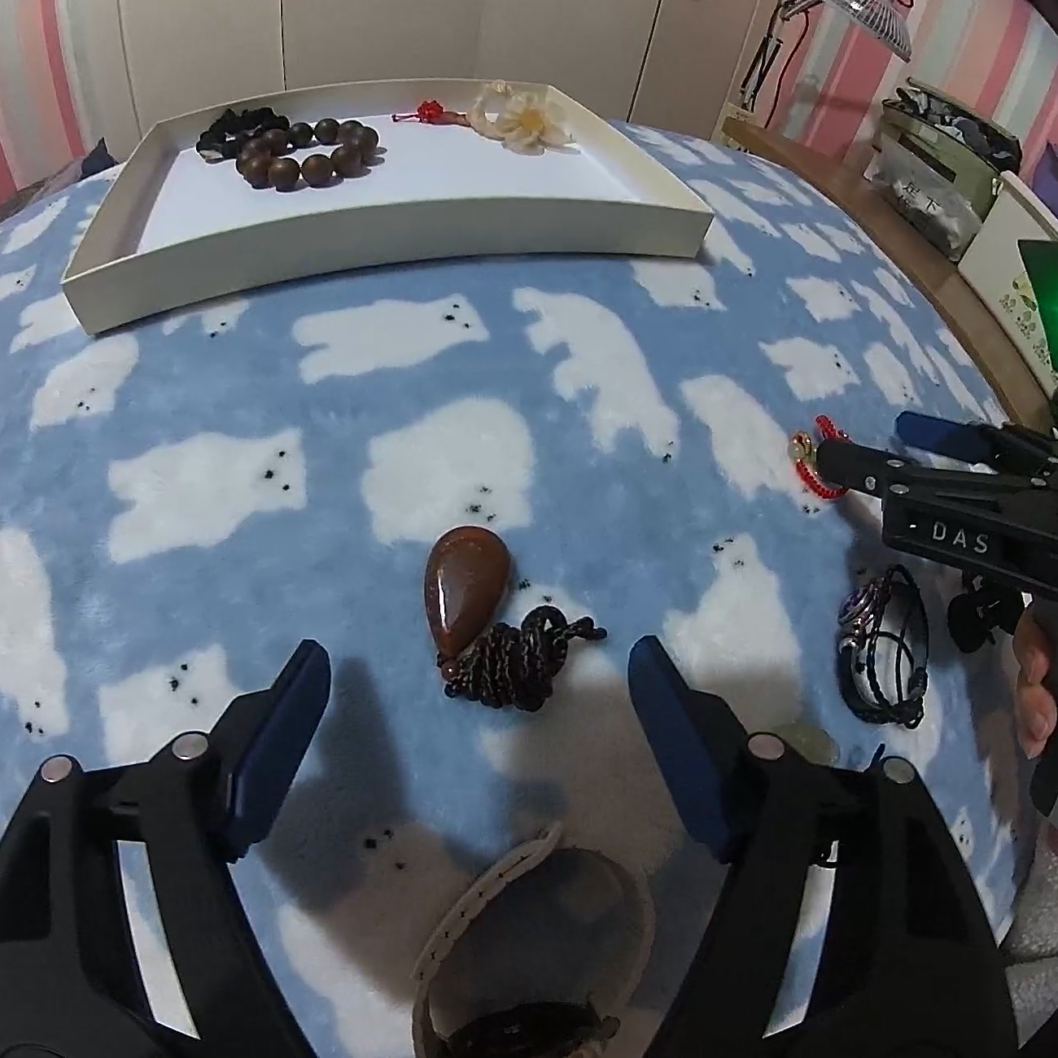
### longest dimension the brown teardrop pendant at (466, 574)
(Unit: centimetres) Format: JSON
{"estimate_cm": 3.7}

